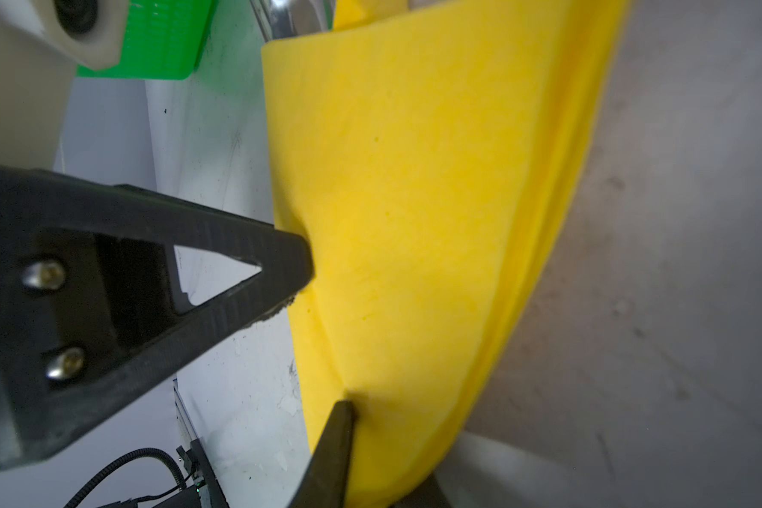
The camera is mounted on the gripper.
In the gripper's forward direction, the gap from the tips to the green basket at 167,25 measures 17.5 centimetres.
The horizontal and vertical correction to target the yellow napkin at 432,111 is 1.4 centimetres right and 8.4 centimetres up.
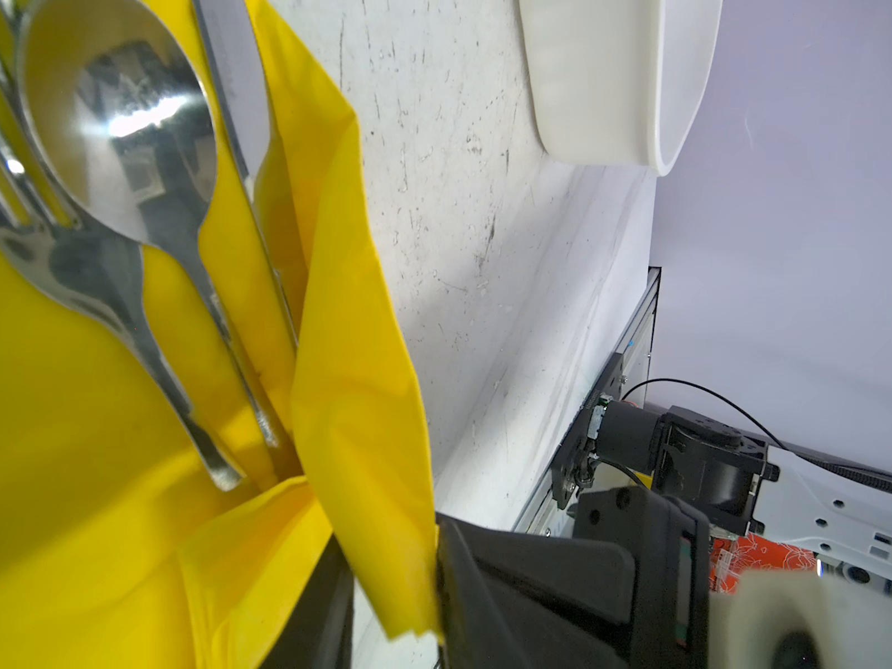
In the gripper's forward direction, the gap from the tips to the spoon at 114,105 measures 2.6 centimetres.
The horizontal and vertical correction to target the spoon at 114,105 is 5.7 centimetres left and 9.1 centimetres up.
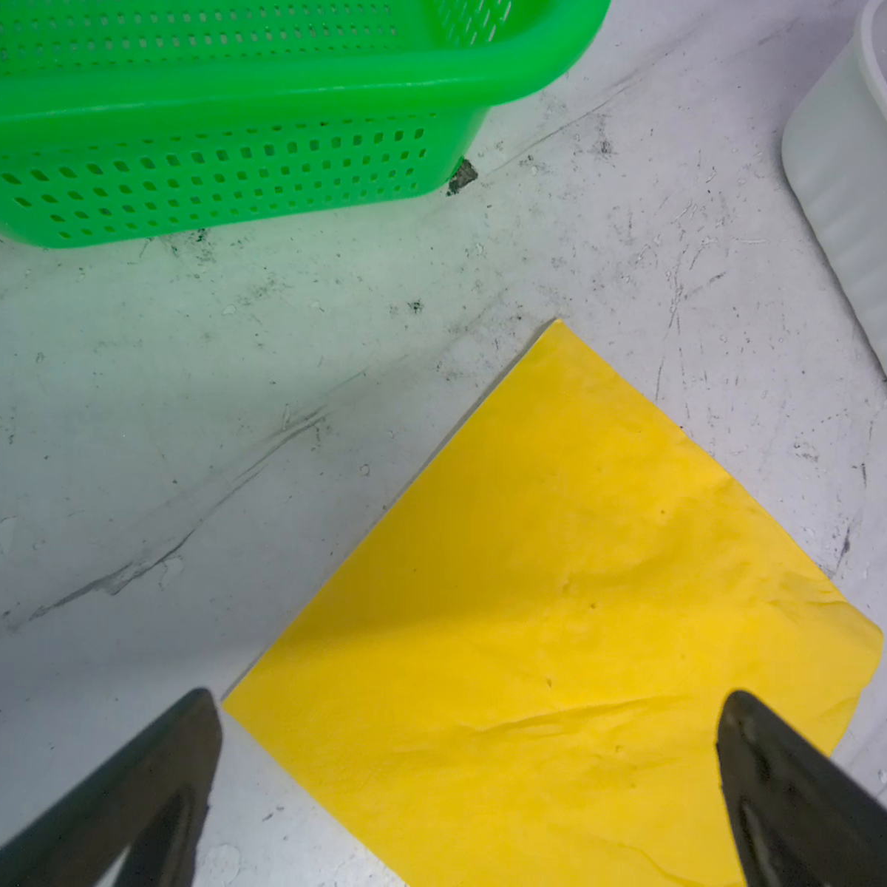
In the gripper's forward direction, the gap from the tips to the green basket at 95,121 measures 7.4 centimetres.
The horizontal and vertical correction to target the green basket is 8.6 centimetres left and 9.7 centimetres up.
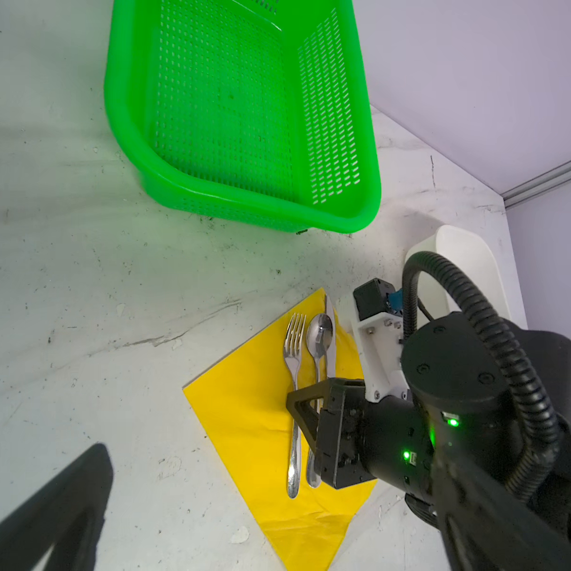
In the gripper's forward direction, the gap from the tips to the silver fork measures 24.5 centimetres.
